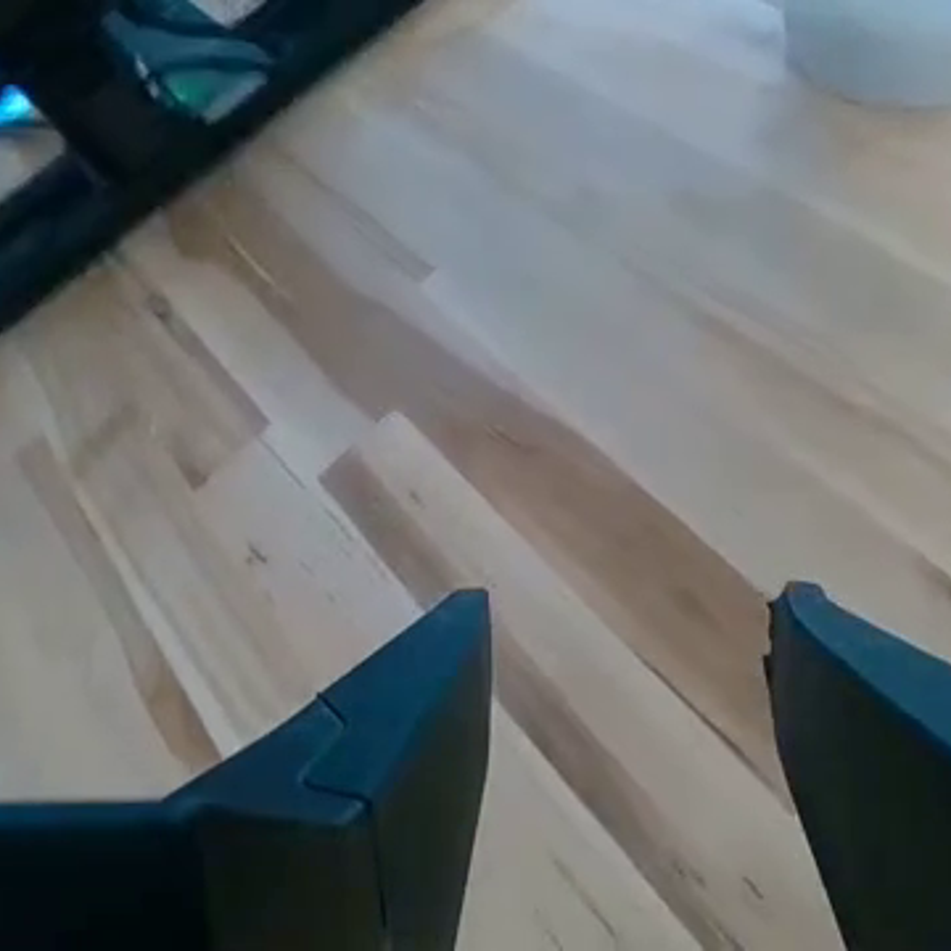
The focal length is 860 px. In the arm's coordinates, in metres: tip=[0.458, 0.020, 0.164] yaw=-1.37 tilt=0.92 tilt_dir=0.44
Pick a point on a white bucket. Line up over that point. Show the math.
White bucket: pixel (891, 51)
Going straight down, the gripper lands at: (770, 817)
Offset right in the picture ~ 0.084 m
Offset up in the picture ~ 0.280 m
Picture right, in the arm's axes = (cos(yaw), sin(yaw)) = (cos(-1.37), sin(-1.37)) = (0.199, -0.980)
Picture up, in the arm's axes = (-sin(yaw), cos(yaw)) = (0.980, 0.199)
Move = offset right * picture right + offset up * picture up = 0.084 * (0.199, -0.980) + 0.280 * (0.980, 0.199) = (0.291, -0.027) m
New position = tip + move = (0.458, 0.020) + (0.291, -0.027) = (0.749, -0.007) m
Length of the move = sqrt(0.291**2 + (-0.027)**2) = 0.292 m
Lined up to begin with (within 0.02 m)? 0.292 >= 0.02, so no
